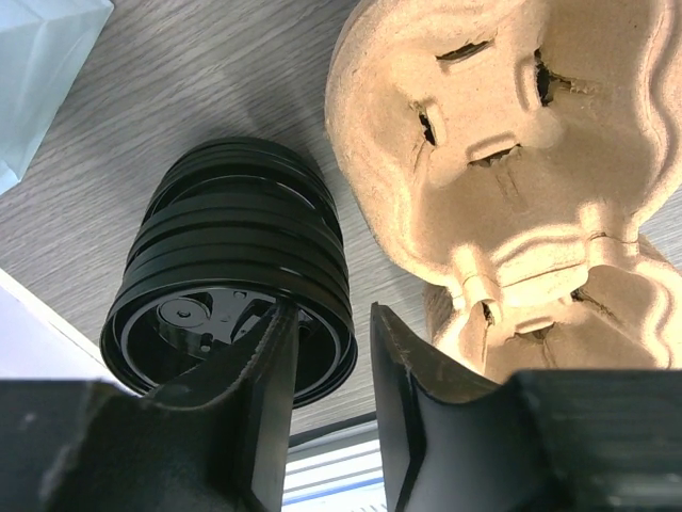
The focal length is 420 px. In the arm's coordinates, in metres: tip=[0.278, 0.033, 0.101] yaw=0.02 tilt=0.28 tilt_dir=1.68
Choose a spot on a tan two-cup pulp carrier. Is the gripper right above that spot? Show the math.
Tan two-cup pulp carrier: at (505, 130)
Spot straight below the gripper: (332, 303)
Offset right in the image ≈ 0.068 m
Offset up in the image ≈ 0.048 m
Image right, in the arm's axes = (cos(yaw), sin(yaw)) = (cos(0.02), sin(0.02)) = (1.000, 0.020)
Image up, in the arm's axes = (-sin(yaw), cos(yaw)) = (-0.020, 1.000)
Move = offset right × image right + offset up × image up = 0.068 × (1.000, 0.020) + 0.048 × (-0.020, 1.000) = (0.067, 0.049) m
Goal = tip + move = (0.278, 0.033) + (0.067, 0.049) = (0.345, 0.082) m
Length of the move = √(0.067² + 0.049²) = 0.083 m
Lined up (within 0.02 m)? 0.083 ≥ 0.02, so no
